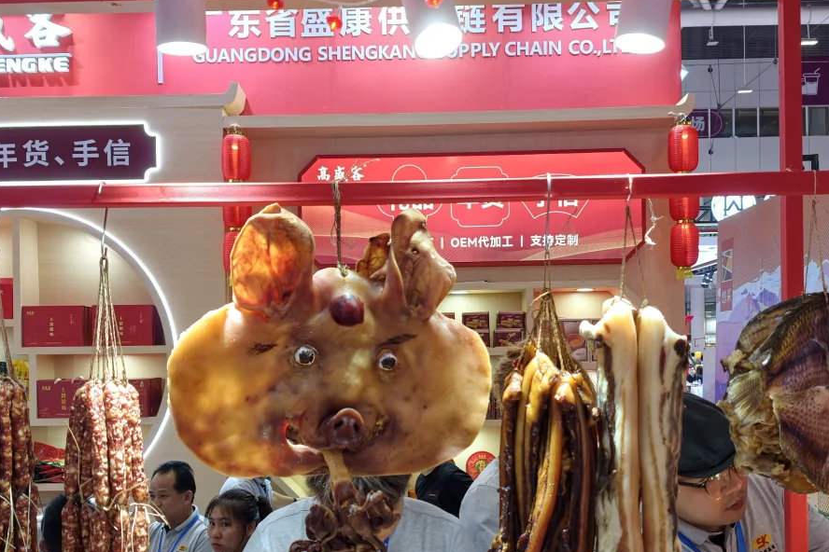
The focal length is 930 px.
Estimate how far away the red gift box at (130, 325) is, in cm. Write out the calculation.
Endpoints: (88, 330), (163, 330)
Real size ≈ 39.5 cm
Apparent size = 163 - 88 = 75 px
Depth = focal length · real size / apparent size = 930 · 39.5 / 75 = 489.8 cm
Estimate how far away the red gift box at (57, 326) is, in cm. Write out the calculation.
Endpoints: (21, 326), (93, 326)
Real size ≈ 37.8 cm
Apparent size = 93 - 21 = 72 px
Depth = focal length · real size / apparent size = 930 · 37.8 / 72 = 488.2 cm
